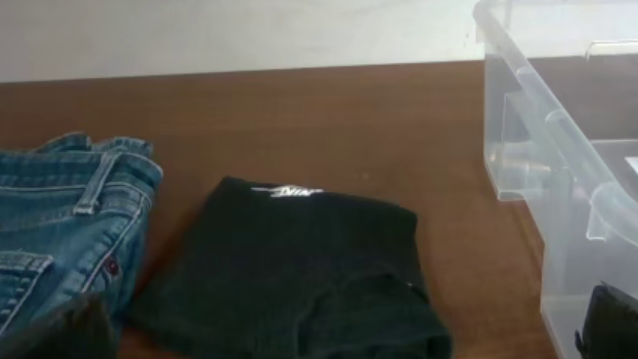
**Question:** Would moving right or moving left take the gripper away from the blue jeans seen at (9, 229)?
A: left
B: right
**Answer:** B

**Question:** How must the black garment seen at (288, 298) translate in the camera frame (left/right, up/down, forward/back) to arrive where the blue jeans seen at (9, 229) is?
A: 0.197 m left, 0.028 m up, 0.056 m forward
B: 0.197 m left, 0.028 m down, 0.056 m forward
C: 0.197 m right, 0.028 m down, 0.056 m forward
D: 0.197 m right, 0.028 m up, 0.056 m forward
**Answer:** A

